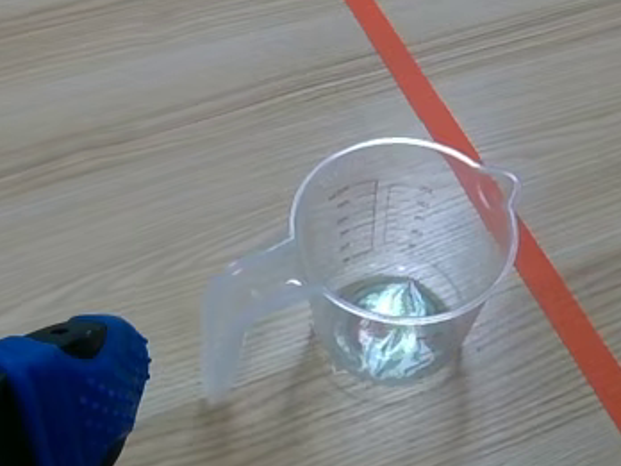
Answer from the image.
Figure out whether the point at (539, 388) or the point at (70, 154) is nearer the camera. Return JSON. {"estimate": "point at (539, 388)"}
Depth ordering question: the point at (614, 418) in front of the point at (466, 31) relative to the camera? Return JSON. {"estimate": true}
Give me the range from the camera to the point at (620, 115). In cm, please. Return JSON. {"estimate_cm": 44.3}
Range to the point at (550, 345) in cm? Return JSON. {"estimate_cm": 34.8}
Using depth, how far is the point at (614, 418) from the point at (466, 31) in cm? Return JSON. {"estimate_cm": 28.7}
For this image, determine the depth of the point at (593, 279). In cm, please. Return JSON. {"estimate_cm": 37.1}
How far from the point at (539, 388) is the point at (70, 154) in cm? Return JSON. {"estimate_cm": 29.8}
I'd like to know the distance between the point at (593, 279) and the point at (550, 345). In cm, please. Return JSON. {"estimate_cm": 5.0}
